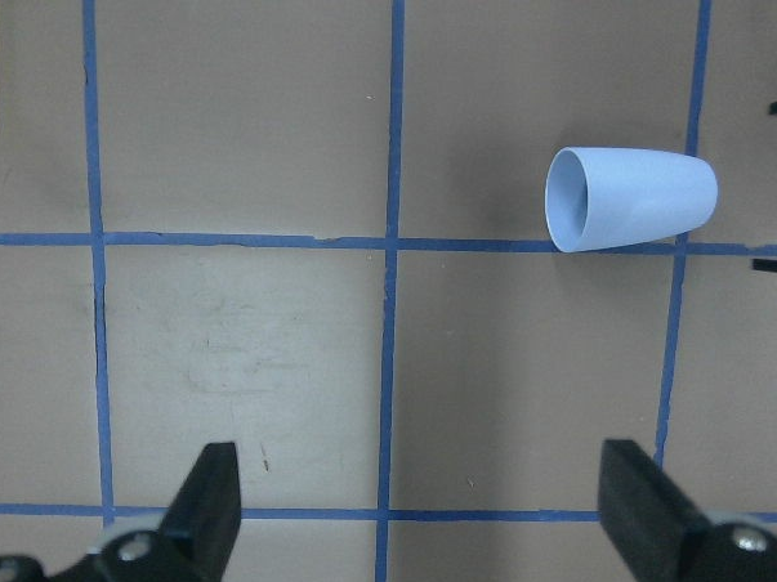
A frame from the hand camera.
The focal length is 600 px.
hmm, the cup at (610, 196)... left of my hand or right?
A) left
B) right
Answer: B
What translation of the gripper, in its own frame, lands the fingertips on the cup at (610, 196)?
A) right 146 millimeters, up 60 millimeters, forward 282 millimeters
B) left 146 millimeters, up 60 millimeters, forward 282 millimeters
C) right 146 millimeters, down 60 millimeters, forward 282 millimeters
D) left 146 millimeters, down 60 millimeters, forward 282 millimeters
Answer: A
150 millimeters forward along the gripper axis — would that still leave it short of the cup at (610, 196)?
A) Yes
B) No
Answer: A
